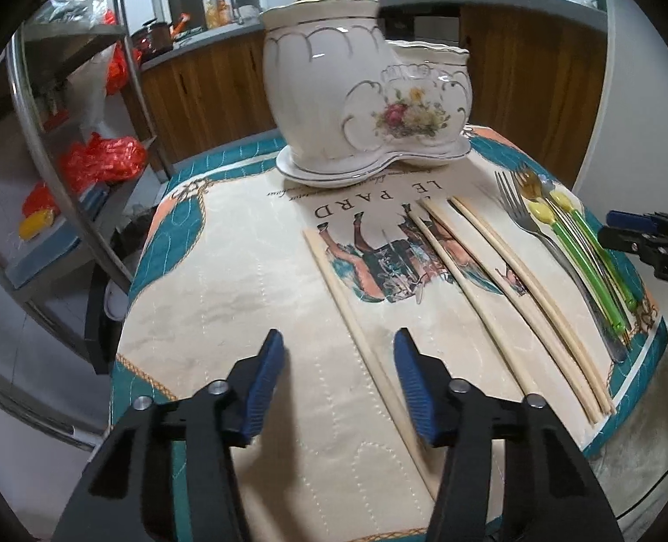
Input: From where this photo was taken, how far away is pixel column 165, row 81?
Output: 96.3 centimeters.
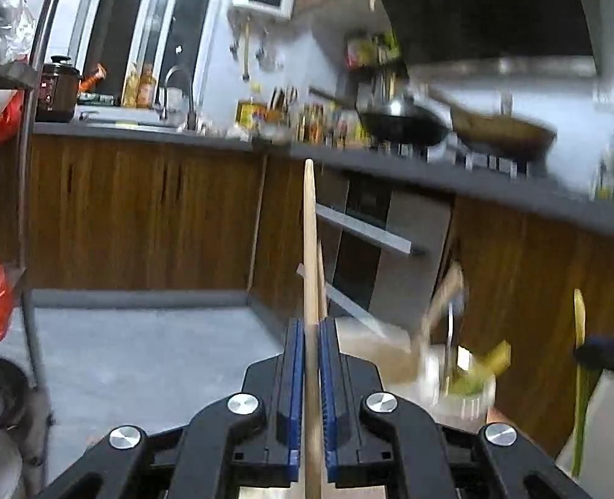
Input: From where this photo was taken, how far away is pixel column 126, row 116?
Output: 174.4 centimeters.
